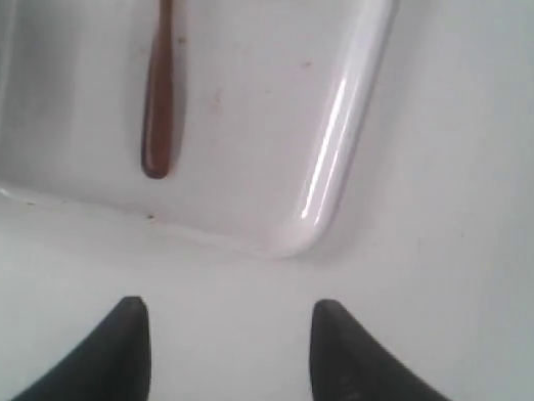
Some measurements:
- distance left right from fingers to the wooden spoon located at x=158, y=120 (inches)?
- From here, 1.4 inches to the left.
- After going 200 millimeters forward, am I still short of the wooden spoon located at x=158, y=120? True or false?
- false
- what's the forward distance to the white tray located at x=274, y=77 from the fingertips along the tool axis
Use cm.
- Roughly 19.4 centimeters ahead of the tips.
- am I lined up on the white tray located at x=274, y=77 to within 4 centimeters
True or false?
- false
